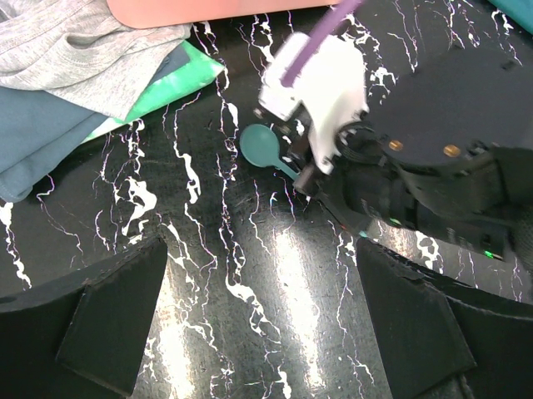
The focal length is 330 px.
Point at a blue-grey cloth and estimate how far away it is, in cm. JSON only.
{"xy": [43, 126], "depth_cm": 28.3}
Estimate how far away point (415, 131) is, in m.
0.128
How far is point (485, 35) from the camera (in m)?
0.407
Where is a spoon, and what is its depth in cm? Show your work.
Pixel: (260, 145)
Opposite edges: (252, 163), (279, 148)
Size in the image = sqrt((279 - 252)^2 + (163 - 148)^2) = 31 px
Real size: about 3.4 cm
Depth = focal length * real size / size in the image = 330 * 3.4 / 31 = 36.2 cm
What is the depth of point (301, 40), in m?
0.186
